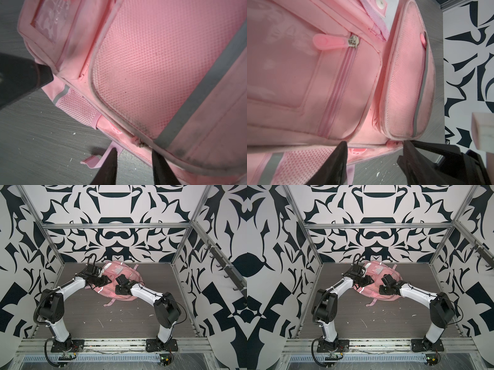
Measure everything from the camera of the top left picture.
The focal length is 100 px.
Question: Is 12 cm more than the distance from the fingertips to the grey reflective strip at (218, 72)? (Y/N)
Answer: Y

